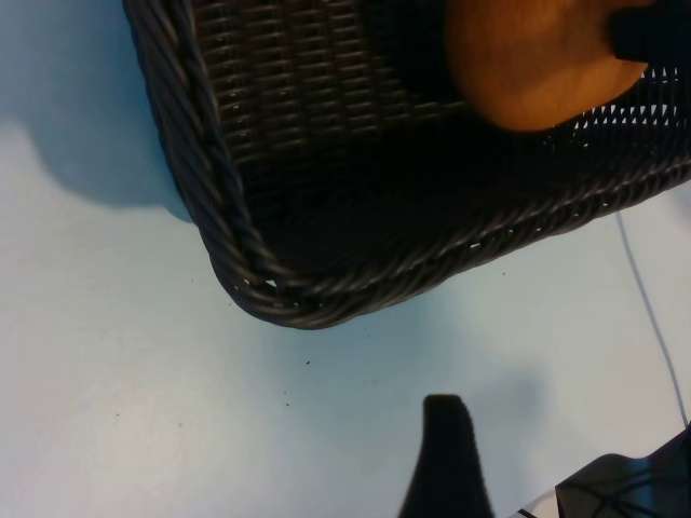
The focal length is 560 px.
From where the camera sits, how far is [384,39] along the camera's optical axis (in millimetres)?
179

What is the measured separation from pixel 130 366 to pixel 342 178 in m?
0.08

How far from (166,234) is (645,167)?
14.0 cm

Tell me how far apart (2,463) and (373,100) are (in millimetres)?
140

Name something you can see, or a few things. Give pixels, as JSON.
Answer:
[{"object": "orange", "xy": [529, 65]}]

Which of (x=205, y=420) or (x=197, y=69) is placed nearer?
(x=197, y=69)

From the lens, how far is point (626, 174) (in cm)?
16.4

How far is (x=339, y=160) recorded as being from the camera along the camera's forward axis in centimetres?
17.4

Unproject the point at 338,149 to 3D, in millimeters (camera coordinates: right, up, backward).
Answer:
(-4, 30, -173)

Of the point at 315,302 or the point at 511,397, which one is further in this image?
the point at 511,397

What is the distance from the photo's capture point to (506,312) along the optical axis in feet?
0.78

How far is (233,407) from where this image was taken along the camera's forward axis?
168 millimetres

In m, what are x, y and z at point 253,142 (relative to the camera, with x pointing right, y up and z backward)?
(-0.028, 0.029, -0.158)

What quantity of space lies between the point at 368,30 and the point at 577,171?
0.253ft

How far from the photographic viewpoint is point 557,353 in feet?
0.86

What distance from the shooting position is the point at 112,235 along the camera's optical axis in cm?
14.3

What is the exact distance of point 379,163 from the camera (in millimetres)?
181
